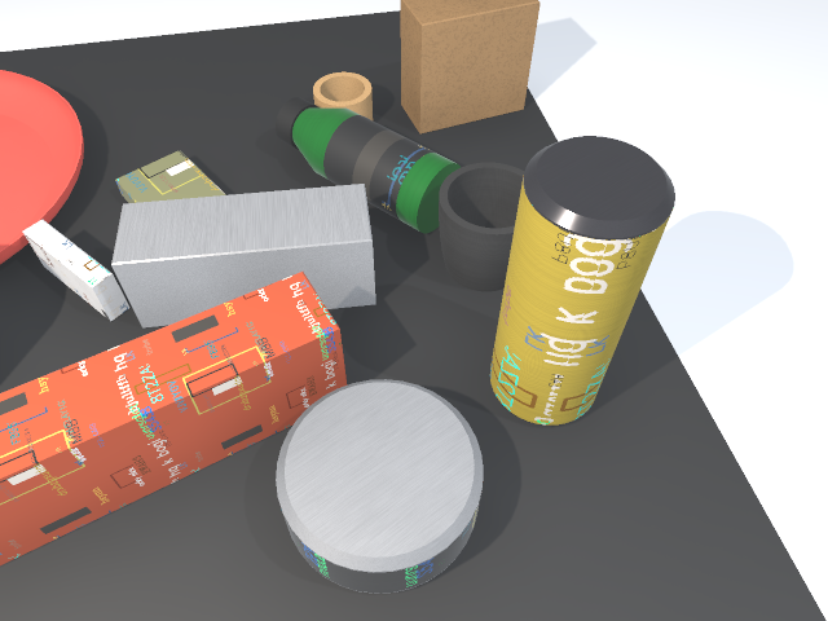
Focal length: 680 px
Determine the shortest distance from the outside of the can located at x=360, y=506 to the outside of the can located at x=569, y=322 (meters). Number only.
0.03
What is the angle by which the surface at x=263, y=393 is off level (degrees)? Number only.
90
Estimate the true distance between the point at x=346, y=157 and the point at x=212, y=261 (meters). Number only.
0.11
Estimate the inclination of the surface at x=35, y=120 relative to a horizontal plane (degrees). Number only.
18
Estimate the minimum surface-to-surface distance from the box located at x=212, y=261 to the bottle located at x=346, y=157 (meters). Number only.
0.02
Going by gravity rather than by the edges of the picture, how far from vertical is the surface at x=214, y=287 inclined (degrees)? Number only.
0
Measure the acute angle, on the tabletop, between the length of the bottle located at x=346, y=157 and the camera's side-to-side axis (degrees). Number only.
38
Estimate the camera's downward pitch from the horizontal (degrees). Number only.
51
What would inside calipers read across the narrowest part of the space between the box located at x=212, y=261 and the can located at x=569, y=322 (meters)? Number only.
0.07
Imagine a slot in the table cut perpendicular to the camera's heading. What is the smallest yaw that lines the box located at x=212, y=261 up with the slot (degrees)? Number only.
8
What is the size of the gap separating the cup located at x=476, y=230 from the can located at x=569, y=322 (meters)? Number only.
0.03
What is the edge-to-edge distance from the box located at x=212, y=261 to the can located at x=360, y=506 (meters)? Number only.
0.07
